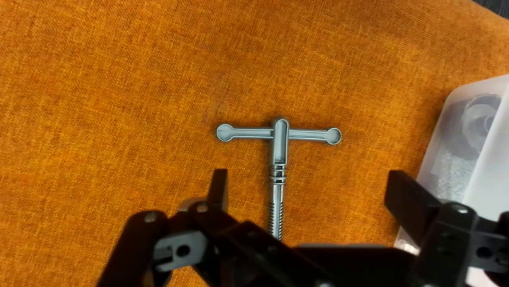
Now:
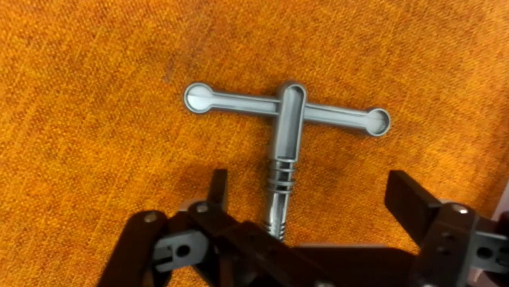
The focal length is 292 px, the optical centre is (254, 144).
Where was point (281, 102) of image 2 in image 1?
[274, 130]
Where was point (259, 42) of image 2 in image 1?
[257, 94]
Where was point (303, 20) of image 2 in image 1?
[283, 78]
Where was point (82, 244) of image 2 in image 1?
hidden
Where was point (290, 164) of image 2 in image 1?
[282, 166]
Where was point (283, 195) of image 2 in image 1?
[280, 185]
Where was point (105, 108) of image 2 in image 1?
[169, 143]
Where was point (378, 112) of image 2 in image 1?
[334, 130]
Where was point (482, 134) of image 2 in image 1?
[404, 135]
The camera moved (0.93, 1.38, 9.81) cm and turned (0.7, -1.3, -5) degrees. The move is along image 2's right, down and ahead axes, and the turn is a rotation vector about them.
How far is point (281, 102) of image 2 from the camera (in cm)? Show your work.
In image 1: (274, 130)
Lens distortion: small
Corrected for the turn = (274, 130) rotated by (-0.7, 1.3, 5) degrees = (282, 136)
Shift in y = 136 − 102 = 34 px
Pixels from centre = 136 − 144 = -8 px
Depth = (focal length × move down − pixels from centre × move ahead) / shift = (292 × 1.38 − (-8) × 9.81) / 34 = (402.96 − (-78.48)) / 34 = 481.44 / 34 = 14.2 cm
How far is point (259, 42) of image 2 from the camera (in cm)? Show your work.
In image 1: (257, 94)
Lens distortion: small
Corrected for the turn = (257, 94) rotated by (-0.7, 1.3, 5) degrees = (268, 98)
Shift in y = 98 − 42 = 56 px
Pixels from centre = 98 − 144 = -46 px
Depth = (focal length × move down − pixels from centre × move ahead) / shift = (292 × 1.38 − (-46) × 9.81) / 56 = (402.96 − (-451.26)) / 56 = 854.22 / 56 = 15.3 cm
